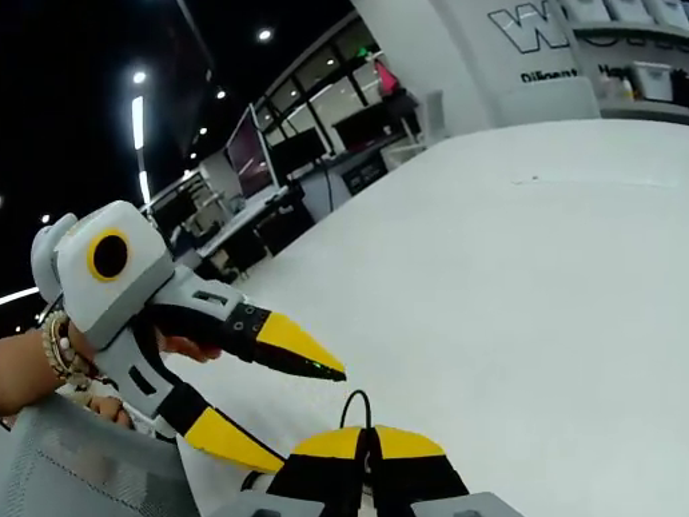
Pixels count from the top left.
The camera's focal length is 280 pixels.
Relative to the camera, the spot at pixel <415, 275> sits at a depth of 29.3 centimetres.
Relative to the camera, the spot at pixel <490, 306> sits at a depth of 20.2 centimetres.
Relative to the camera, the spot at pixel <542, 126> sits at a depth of 65.4 centimetres.
